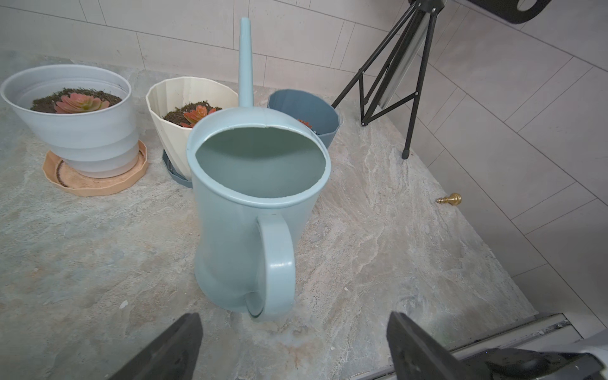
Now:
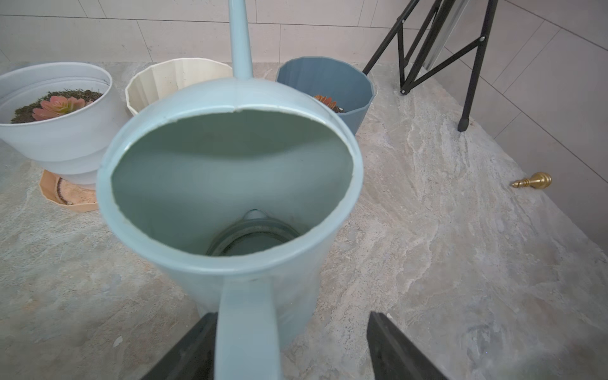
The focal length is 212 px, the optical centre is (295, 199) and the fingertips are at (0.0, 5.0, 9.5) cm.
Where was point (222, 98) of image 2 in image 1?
[258, 119]
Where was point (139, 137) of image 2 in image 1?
[210, 136]
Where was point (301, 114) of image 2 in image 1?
[300, 133]
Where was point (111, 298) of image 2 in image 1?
[116, 270]
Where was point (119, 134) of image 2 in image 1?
[192, 133]
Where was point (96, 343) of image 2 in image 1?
[103, 305]
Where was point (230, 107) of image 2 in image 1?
[263, 125]
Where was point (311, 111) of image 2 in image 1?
[305, 131]
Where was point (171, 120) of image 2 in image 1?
[230, 128]
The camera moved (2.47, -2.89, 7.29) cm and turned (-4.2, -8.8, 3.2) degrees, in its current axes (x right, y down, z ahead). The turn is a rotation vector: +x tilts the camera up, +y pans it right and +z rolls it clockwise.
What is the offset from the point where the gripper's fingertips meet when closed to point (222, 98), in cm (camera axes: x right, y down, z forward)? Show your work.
Same point in image 1: (258, 119)
Lens distortion: small
Without the rotation = (258, 119) rotated by (4.2, 8.8, -3.2) degrees = (285, 104)
Shift in x = 285 - 222 = 63 px
Pixels from centre = 285 - 295 = -10 px
Depth = (focal length * move right - pixels from centre * move ahead) / shift = (212 * 2.47 - (-10) * 7.29) / 63 = (523.64 - (-72.9)) / 63 = 596.54 / 63 = 9.5 cm
Right of the camera ≈ -3.3 cm
Down from the camera ≈ -4.2 cm
From the fingertips = (right, down, depth) - fingertips = (-3.3, -4.2, 9.5) - (0.0, 5.0, 9.5) = (-3.3, -9.2, 0.0) cm
Is that point where the fingertips would close? no
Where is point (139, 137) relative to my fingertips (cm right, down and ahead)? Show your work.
Same point in image 1: (210, 136)
Lens distortion: small
Without the rotation = (210, 136) rotated by (4.2, 8.8, -3.2) degrees = (241, 126)
Shift in x = 241 - 139 = 102 px
Pixels from centre = 241 - 295 = -54 px
Depth = (focal length * move right - pixels from centre * move ahead) / shift = (212 * 2.47 - (-54) * 7.29) / 102 = (523.64 - (-393.66)) / 102 = 917.3 / 102 = 9.0 cm
Right of the camera = (x - centre x) * depth / focal length = (139 - 295) * 9.0 / 212 = -6.6 cm
Down from the camera = (y - centre y) * depth / focal length = (137 - 199) * 9.0 / 212 = -2.6 cm
From the fingertips = (right, down, depth) - fingertips = (-6.6, -2.6, 9.0) - (0.0, 5.0, 9.5) = (-6.6, -7.6, -0.5) cm
Is that point where the fingertips would close? no
